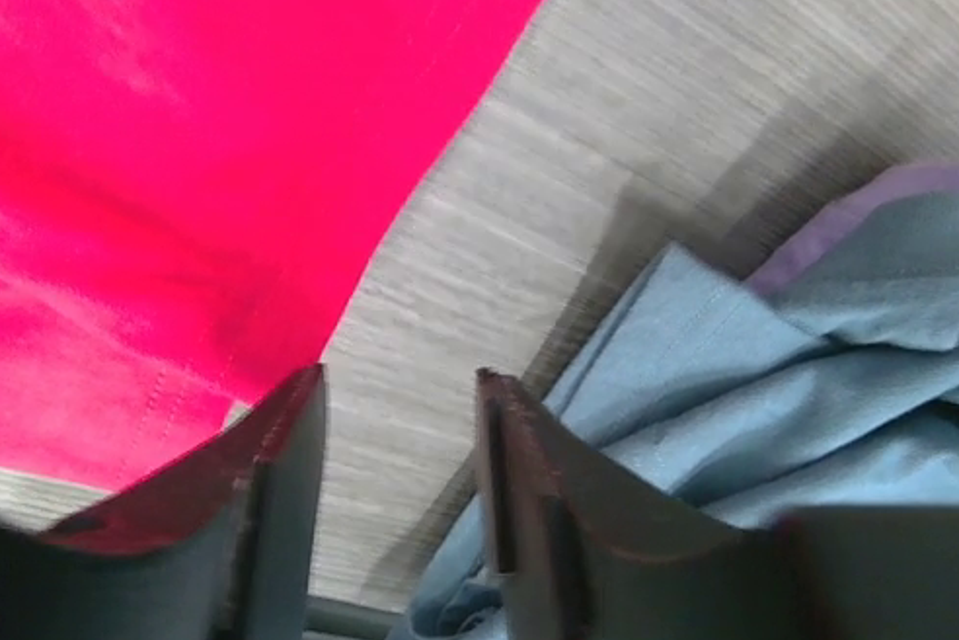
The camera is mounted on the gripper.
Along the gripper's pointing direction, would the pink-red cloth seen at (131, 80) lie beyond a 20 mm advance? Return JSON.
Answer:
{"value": true}
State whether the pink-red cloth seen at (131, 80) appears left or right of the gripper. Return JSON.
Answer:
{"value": "left"}
